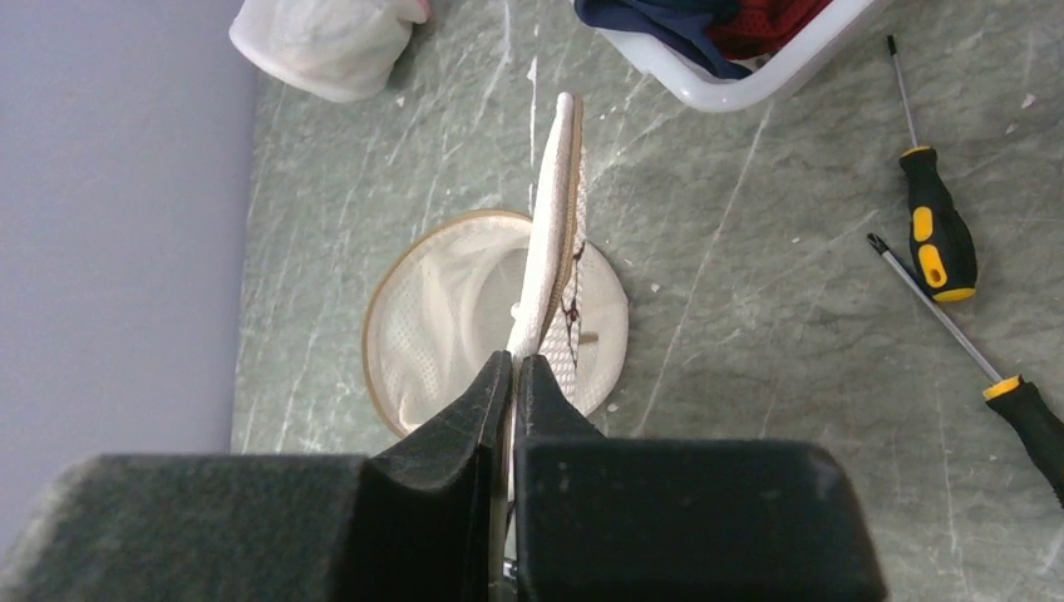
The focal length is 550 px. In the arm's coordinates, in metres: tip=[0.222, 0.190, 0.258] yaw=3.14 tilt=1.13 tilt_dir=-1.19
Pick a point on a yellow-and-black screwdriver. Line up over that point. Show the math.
Yellow-and-black screwdriver: pixel (940, 237)
Where the gripper would land: (776, 367)
Offset right in the image ≈ 0.091 m
Offset up in the image ≈ 0.066 m
Image right, in the arm's axes = (cos(yaw), sin(yaw)) = (cos(3.14), sin(3.14)) = (-1.000, 0.002)
Image up, in the arm's axes = (-sin(yaw), cos(yaw)) = (-0.002, -1.000)
Move = offset right × image right + offset up × image up = 0.091 × (-1.000, 0.002) + 0.066 × (-0.002, -1.000) = (-0.091, -0.066) m
Goal = tip + move = (0.222, 0.190) + (-0.091, -0.066) = (0.131, 0.124) m
Length of the move = √((-0.091)² + (-0.066)²) = 0.112 m
Lined up already (within 0.02 m)? 0.112 ≥ 0.02, so no
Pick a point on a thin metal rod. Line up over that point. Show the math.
Thin metal rod: pixel (892, 44)
Where the gripper would land: (776, 367)
Offset right in the image ≈ 0.077 m
Offset up in the image ≈ 0.188 m
Image right, in the arm's axes = (cos(yaw), sin(yaw)) = (cos(3.14), sin(3.14)) = (-1.000, 0.002)
Image up, in the arm's axes = (-sin(yaw), cos(yaw)) = (-0.002, -1.000)
Move = offset right × image right + offset up × image up = 0.077 × (-1.000, 0.002) + 0.188 × (-0.002, -1.000) = (-0.077, -0.188) m
Goal = tip + move = (0.222, 0.190) + (-0.077, -0.188) = (0.145, 0.002) m
Length of the move = √((-0.077)² + (-0.188)²) = 0.203 m
Lined up already (within 0.02 m)? 0.203 ≥ 0.02, so no
